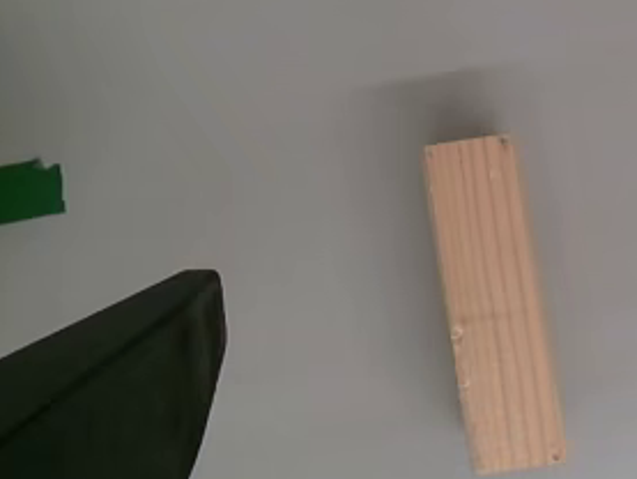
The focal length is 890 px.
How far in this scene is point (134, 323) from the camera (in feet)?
0.304

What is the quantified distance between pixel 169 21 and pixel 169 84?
1.12 inches

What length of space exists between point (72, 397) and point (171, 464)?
0.022m

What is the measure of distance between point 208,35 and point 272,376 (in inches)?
6.08

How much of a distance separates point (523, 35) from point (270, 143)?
0.123m

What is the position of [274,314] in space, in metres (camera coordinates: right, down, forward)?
(-0.017, 0.032, 0.404)

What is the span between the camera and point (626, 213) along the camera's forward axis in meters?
0.376

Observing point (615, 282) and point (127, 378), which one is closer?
point (127, 378)

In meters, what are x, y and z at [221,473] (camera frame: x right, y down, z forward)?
(-0.040, 0.101, 0.409)

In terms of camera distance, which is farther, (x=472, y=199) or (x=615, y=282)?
(x=615, y=282)

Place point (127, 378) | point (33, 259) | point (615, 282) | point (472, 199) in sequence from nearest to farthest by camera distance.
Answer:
point (127, 378) < point (472, 199) < point (615, 282) < point (33, 259)

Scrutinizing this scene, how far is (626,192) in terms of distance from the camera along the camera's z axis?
14.80 inches

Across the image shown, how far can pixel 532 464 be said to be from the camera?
32.7 centimetres

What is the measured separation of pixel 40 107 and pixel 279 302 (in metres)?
0.140

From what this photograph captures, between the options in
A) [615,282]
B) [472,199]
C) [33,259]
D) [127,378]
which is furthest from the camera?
[33,259]

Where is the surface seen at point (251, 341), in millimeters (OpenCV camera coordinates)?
(-27, 44, 406)

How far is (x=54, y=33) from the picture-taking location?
1.378 feet

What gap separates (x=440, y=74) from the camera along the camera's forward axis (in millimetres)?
390

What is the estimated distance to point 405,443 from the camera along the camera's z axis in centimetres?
39.4

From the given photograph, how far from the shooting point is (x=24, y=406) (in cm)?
7.5

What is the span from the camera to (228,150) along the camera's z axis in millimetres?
406
